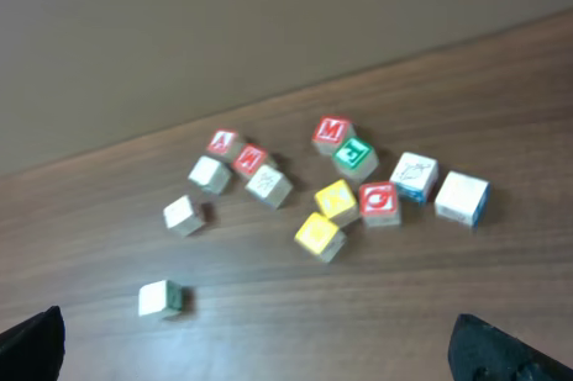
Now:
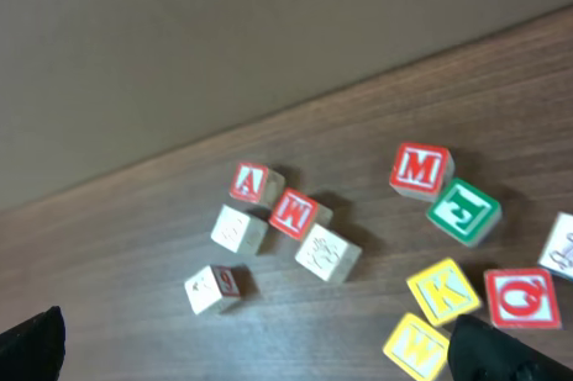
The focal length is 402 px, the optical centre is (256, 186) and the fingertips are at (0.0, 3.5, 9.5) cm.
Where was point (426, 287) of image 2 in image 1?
[326, 196]
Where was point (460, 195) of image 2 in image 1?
[351, 144]
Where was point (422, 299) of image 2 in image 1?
[323, 203]
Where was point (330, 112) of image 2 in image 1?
[283, 105]
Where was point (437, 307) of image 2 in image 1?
[331, 207]
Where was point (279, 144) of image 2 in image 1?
[246, 124]
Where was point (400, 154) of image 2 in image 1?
[321, 122]
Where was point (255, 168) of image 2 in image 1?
[227, 132]
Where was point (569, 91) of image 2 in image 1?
[424, 97]
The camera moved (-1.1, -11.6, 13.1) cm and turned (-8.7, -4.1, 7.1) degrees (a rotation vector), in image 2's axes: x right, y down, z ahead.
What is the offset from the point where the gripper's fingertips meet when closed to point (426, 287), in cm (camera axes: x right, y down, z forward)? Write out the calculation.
In image 1: (326, 196)
Lens distortion: small
With the camera's turn undone = (326, 196) rotated by (8.7, 4.1, -7.1) degrees = (354, 124)
Shift in y = 124 − 287 = -163 px
Pixels from centre = 124 − 186 = -62 px
Depth = (focal length × move down − pixels from centre × move ahead) / shift = (402 × (-11.6) − (-62) × 13.1) / (-163) = (-4663.2 − (-812.2)) / (-163) = -3851 / (-163) = 23.6 cm
Right of the camera = (x − centre x) × depth / focal length = (426 − 256) × 23.6 / 402 = 10.0 cm
Down from the camera = (y − centre y) × depth / focal length = (287 − 186) × 23.6 / 402 = 5.9 cm
Offset = (right, down, depth) − fingertips = (10.0, 5.9, 23.6) − (0.0, 3.5, 9.5) = (10.0, 2.4, 14.1) cm
If I closed now, would that point be between the fingertips? no
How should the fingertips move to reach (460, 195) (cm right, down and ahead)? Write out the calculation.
In image 1: (351, 144)
Lens distortion: small
With the camera's turn undone = (351, 144) rotated by (8.7, 4.1, -7.1) degrees = (375, 65)
Shift in y = 65 − 195 = -130 px
Pixels from centre = 65 − 186 = -121 px
Depth = (focal length × move down − pixels from centre × move ahead) / shift = (402 × (-11.6) − (-121) × 13.1) / (-130) = (-4663.2 − (-1585.1)) / (-130) = -3078.1 / (-130) = 23.7 cm
Right of the camera = (x − centre x) × depth / focal length = (460 − 256) × 23.7 / 402 = 12.0 cm
Down from the camera = (y − centre y) × depth / focal length = (195 − 186) × 23.7 / 402 = 0.5 cm
Offset = (right, down, depth) − fingertips = (12.0, 0.5, 23.7) − (0.0, 3.5, 9.5) = (12.0, -3.0, 14.2) cm
If I closed now, would that point be between the fingertips? no
